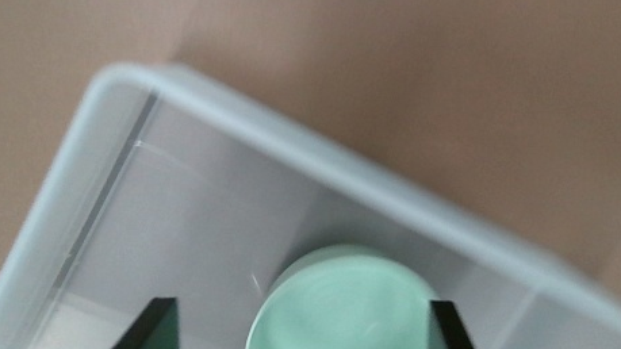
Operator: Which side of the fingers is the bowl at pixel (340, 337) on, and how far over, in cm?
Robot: 1.2 right
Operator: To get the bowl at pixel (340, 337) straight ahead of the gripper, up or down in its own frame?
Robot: down
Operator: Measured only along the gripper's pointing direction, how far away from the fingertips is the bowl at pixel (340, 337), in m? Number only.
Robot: 0.157
